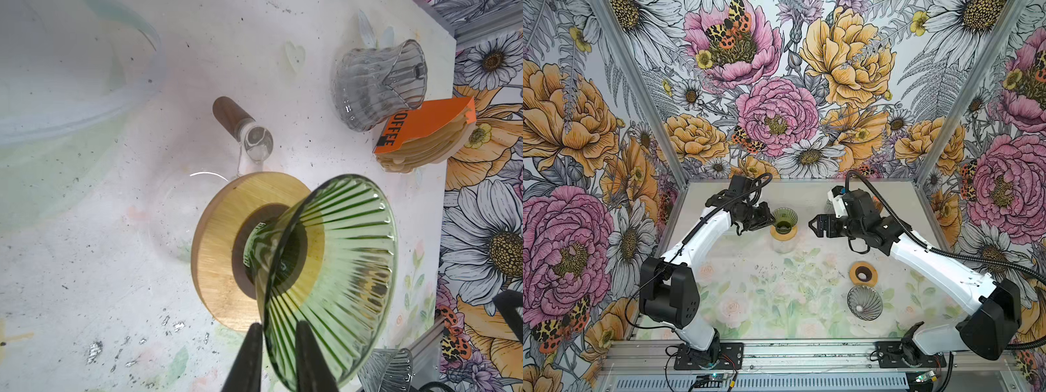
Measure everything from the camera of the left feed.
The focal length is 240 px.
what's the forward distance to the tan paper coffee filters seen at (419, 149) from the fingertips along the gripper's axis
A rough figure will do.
roughly 0.33 meters

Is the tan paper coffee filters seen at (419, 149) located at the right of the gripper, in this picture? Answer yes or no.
yes

